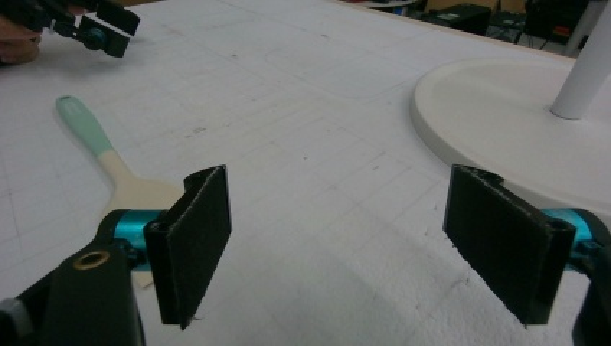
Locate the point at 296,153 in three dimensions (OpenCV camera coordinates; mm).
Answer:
(-6, -12, 204)

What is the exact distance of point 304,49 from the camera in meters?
0.348

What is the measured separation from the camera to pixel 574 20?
1.924 meters

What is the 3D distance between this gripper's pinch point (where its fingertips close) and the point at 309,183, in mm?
70

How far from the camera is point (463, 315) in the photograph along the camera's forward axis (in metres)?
0.124

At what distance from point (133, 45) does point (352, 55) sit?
254 millimetres

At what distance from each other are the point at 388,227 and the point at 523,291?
0.287 ft

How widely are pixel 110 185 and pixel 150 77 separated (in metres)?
0.155

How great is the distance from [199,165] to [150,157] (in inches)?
1.37

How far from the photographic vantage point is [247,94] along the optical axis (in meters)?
0.269

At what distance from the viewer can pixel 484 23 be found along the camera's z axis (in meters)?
1.544

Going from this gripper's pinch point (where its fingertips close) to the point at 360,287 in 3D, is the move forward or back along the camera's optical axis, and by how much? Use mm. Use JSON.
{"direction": "forward", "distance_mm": 21}

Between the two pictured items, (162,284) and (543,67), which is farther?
(543,67)

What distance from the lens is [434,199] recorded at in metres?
0.173

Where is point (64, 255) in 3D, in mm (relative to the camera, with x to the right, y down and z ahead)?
(-113, 39, 145)

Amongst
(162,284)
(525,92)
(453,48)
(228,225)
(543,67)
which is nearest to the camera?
(162,284)

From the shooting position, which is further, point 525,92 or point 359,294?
point 525,92

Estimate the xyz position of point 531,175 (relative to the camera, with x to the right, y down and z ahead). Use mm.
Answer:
(124, 2, 171)

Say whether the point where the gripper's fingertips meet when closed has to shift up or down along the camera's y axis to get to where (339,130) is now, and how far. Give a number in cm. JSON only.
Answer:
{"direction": "up", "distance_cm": 3.7}

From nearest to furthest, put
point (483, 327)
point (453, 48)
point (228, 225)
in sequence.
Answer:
point (228, 225) → point (483, 327) → point (453, 48)

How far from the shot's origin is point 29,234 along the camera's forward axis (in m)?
0.155

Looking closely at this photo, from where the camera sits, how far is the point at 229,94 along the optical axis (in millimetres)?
269

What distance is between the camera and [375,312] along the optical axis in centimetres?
12.5

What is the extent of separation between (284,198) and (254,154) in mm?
45

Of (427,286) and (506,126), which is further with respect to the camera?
(506,126)

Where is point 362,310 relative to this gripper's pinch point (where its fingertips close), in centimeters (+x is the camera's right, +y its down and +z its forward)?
(1.4, 4.9, 1.3)

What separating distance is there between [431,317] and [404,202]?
63mm
